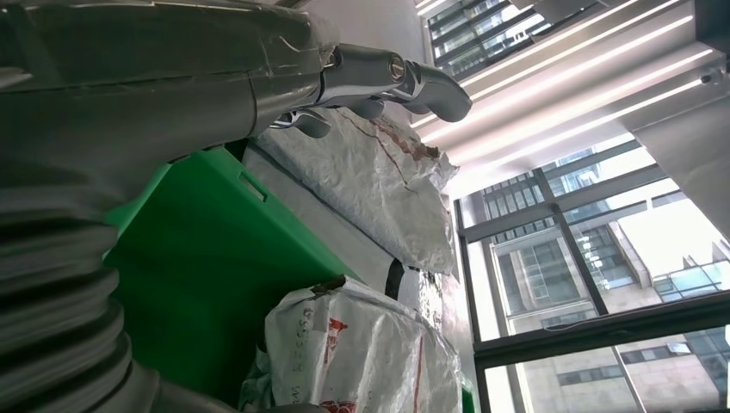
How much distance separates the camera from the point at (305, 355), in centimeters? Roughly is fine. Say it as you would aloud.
twenty centimetres
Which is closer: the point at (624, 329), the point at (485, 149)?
the point at (624, 329)
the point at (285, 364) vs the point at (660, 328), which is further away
the point at (660, 328)
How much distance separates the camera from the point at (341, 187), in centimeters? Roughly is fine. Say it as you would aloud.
thirty-eight centimetres
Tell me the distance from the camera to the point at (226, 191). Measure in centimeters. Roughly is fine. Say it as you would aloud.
twenty centimetres
